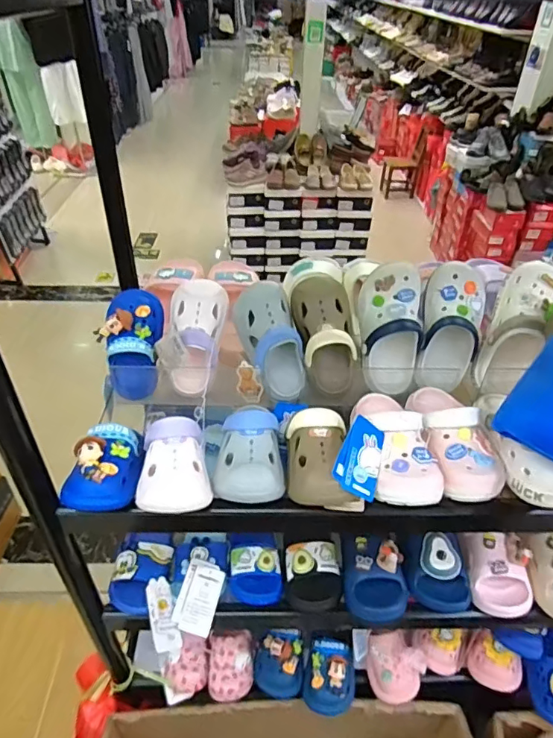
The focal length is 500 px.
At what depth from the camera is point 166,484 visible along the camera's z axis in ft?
1.81

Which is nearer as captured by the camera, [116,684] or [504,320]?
[504,320]

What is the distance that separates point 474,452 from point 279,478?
0.23 m

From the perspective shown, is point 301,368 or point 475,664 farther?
point 475,664

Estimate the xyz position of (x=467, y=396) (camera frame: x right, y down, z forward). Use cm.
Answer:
(29.0, 4.2, 75.5)

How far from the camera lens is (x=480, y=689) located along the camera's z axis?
869 mm

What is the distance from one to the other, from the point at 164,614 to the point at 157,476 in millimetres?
286

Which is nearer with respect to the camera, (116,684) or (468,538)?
(468,538)

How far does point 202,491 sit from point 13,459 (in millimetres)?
201

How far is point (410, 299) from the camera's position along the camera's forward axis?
2.370ft

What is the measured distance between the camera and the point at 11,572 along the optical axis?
184.8 cm

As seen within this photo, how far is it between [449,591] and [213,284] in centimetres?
57.9

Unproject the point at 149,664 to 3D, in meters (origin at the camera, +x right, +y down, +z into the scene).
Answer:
(-0.237, 0.552, 0.930)

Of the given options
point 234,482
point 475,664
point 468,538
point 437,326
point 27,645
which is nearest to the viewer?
point 234,482

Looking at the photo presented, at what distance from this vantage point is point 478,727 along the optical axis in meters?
0.85

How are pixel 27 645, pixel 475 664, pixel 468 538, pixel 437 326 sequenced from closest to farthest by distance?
pixel 437 326, pixel 468 538, pixel 475 664, pixel 27 645

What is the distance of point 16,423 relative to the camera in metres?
0.51

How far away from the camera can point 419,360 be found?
739mm

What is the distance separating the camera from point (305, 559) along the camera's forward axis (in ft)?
2.49

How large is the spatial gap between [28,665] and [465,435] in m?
1.62

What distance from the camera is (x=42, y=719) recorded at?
56.62 inches

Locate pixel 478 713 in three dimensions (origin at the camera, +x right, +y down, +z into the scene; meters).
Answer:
(0.348, 0.593, 0.857)

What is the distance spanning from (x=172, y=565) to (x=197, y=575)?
0.04 metres
